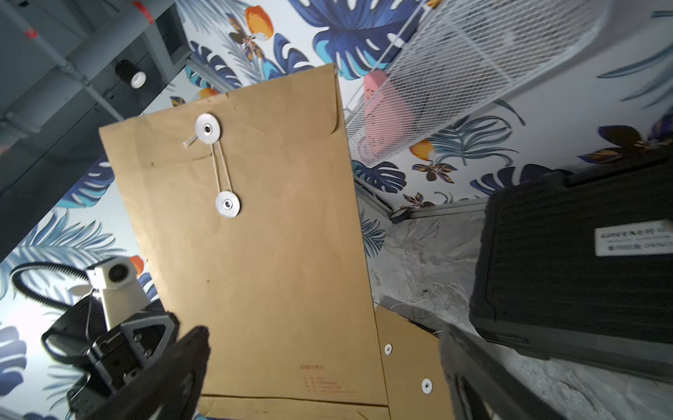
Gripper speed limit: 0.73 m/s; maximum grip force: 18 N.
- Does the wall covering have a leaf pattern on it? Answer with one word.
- Yes
- Is point (237, 275) more remote from the camera than point (51, 342)?
- No
- How much distance separates the camera from the spot seen at (262, 236)? Use centimetres. Tell me briefly.
- Looks like 21.8 cm.
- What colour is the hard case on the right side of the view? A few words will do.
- Black or very dark grey
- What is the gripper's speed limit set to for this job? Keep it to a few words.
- 0.73 m/s
- Point (267, 224) from the spot seen at (262, 236), distance? Use centimetres. Tell me briefly.
- 1.3 cm or so.
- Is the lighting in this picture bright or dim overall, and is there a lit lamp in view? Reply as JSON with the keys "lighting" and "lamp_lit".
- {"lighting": "dim", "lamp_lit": true}
- Check which of point (267, 224) and point (464, 316) is farther from the camera. Tell me briefly.
- Probably point (464, 316).
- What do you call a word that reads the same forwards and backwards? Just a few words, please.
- A palindrome
